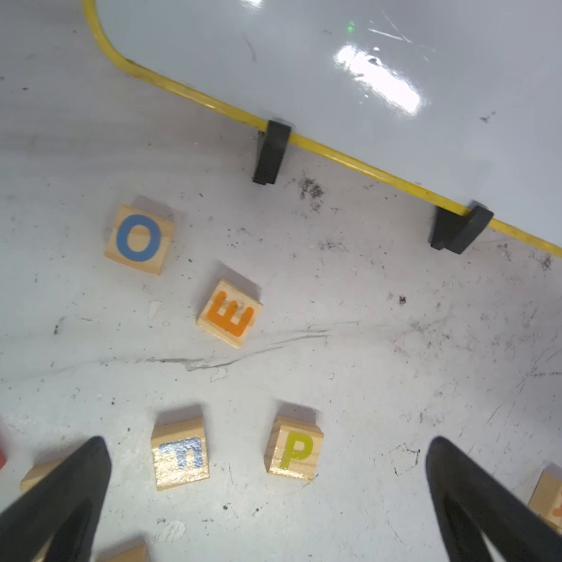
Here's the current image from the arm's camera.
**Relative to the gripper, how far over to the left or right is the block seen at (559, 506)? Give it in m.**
right 0.228

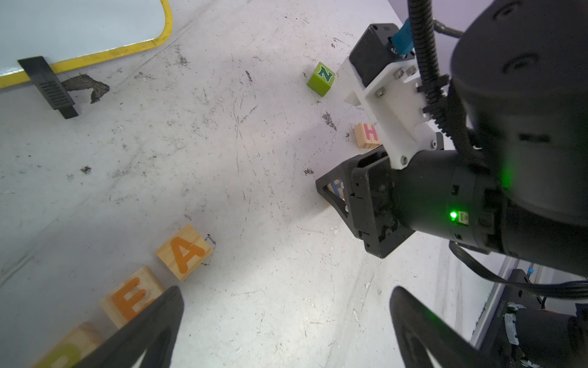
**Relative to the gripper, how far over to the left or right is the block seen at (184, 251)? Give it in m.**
left 0.083

